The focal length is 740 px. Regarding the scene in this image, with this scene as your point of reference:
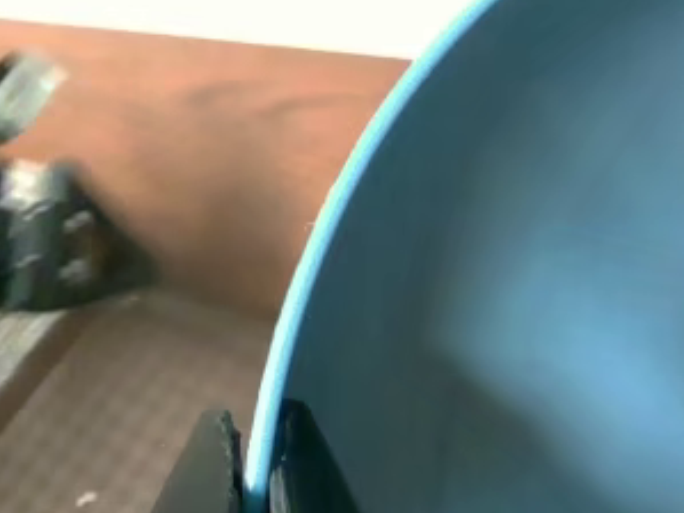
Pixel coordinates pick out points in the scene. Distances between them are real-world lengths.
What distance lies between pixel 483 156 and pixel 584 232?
28mm

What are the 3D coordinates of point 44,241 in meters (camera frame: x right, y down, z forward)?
(-0.127, -0.006, 0.302)

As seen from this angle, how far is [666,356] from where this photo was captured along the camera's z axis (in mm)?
156

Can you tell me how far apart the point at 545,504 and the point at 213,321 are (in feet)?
1.22

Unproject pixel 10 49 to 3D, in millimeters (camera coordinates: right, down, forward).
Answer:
(-388, -242, 807)

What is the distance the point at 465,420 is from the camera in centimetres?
13.9

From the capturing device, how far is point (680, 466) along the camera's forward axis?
15.8 centimetres

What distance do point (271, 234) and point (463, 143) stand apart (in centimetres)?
42.7

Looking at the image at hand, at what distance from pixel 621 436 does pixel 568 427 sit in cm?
1.2

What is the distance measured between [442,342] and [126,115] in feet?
1.99

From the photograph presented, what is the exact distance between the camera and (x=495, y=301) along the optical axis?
0.14 meters

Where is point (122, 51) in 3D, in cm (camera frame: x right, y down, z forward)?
(-23.6, -22.0, 75.9)

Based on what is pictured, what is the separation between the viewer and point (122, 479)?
0.43 meters

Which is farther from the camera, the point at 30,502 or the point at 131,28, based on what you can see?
the point at 131,28

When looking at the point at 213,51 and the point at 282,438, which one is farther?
the point at 213,51

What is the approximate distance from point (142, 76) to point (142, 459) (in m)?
0.42

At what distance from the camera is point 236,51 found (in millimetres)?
720

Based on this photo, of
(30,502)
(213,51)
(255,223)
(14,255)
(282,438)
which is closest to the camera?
(282,438)

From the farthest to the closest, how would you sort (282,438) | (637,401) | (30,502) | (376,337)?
(30,502) > (637,401) > (376,337) > (282,438)

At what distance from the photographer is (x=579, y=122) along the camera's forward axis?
0.457 ft

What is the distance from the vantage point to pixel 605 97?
13.9 cm

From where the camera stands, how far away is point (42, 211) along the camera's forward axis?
306 millimetres

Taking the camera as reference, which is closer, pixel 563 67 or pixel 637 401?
pixel 563 67
